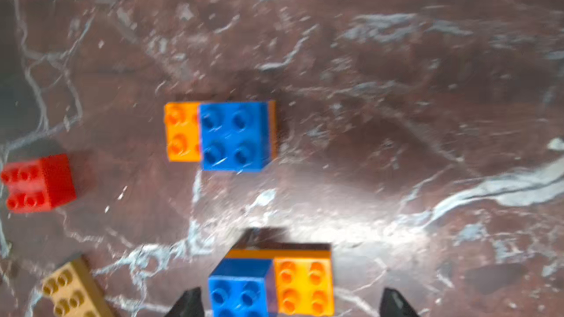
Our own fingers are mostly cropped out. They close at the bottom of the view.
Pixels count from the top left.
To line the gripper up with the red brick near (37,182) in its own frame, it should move 16.3 centimeters left and 2.4 centimeters down.
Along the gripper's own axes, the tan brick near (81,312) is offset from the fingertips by 14.8 centimeters left, 11.1 centimeters down and 7.2 centimeters forward.
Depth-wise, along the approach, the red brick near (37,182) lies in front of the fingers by 9.4 centimeters.
